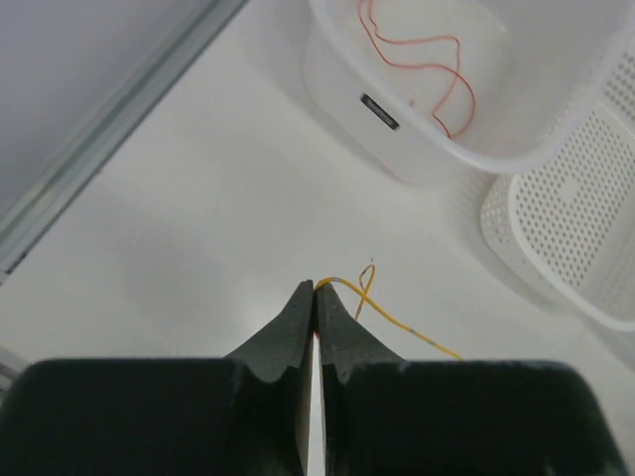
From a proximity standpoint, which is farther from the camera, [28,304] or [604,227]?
[604,227]

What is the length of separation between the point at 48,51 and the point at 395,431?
43.1cm

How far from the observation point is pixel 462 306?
0.471 m

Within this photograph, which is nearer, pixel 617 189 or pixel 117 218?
pixel 117 218

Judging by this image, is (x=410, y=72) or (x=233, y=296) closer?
(x=233, y=296)

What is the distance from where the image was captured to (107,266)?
393 millimetres

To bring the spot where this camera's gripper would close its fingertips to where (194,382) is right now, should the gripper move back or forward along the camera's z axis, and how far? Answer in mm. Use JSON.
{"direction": "back", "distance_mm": 117}

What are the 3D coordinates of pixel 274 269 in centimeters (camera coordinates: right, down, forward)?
(-3.8, 2.5, 42.8)

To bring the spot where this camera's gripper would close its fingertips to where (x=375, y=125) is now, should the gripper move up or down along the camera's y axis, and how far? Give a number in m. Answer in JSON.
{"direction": "up", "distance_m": 0.141}

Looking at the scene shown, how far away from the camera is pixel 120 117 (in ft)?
1.414

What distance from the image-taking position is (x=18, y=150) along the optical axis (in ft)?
1.245

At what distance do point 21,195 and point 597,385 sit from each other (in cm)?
72.5

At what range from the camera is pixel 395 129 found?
0.377 metres

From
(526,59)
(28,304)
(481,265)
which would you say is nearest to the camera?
(28,304)

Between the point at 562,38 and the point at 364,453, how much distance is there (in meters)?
0.599

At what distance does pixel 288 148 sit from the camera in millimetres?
450

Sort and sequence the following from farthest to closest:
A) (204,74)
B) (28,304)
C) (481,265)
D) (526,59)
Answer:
(526,59)
(481,265)
(204,74)
(28,304)

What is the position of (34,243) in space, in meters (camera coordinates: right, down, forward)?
(-0.274, -0.003, 0.391)

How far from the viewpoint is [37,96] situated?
361mm

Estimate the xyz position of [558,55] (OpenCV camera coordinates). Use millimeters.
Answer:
(303, -232, 457)

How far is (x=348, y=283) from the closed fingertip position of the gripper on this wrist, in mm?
298

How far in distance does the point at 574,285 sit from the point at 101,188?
1.937ft

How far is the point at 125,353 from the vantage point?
1.266 ft

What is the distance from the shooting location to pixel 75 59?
0.374 metres

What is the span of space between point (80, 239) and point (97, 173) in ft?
0.240

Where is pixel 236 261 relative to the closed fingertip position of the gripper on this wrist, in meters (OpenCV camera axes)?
(-0.076, -0.001, 0.270)

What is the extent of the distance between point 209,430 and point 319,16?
35.2cm
